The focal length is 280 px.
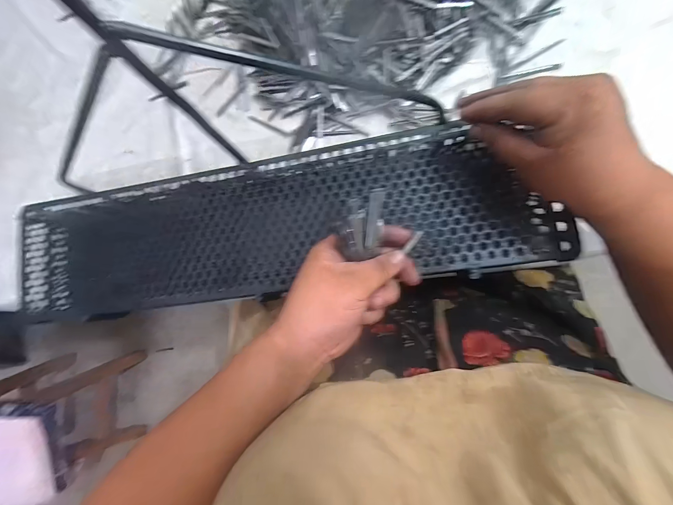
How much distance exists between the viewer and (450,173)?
0.276 meters

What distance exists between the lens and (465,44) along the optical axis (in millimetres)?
344

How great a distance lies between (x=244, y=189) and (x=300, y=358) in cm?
19.1

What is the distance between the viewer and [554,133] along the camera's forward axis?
7.52 inches

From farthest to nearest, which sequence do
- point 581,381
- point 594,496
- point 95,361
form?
point 95,361 > point 581,381 > point 594,496

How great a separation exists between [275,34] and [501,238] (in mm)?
378

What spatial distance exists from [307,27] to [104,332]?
1.186 metres

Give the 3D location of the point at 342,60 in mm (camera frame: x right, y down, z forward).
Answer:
(8, -240, 352)

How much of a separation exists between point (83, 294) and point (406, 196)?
395mm

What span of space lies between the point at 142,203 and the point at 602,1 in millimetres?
585

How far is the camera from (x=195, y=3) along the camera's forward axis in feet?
1.442

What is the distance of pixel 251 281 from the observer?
0.981ft

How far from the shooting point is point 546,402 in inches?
7.48

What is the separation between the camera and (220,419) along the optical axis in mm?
215

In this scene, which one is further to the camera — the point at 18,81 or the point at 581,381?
the point at 18,81

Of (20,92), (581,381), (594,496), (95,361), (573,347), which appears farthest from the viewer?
(95,361)

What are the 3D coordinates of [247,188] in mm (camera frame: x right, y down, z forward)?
(-98, -70, 309)

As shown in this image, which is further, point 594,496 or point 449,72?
point 449,72

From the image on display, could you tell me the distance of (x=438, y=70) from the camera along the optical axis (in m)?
0.347

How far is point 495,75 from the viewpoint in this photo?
0.342m

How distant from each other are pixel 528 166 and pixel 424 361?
0.181 meters

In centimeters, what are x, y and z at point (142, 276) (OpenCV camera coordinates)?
(-22.0, 2.8, 32.1)

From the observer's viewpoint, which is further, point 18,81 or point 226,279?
point 18,81
